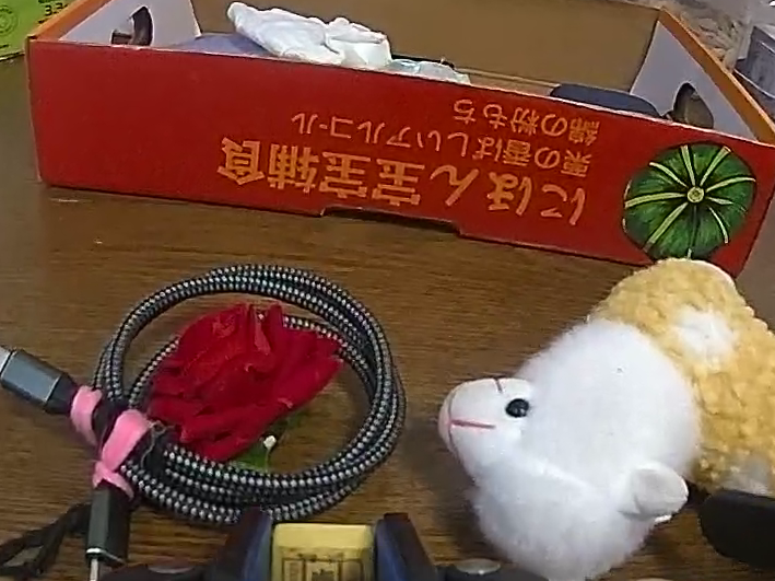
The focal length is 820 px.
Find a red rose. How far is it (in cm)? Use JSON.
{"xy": [242, 368], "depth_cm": 21.1}
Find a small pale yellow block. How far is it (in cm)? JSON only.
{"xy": [320, 566], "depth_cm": 13.6}
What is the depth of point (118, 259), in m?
0.309
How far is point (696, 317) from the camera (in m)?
0.211
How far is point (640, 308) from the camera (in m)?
0.218
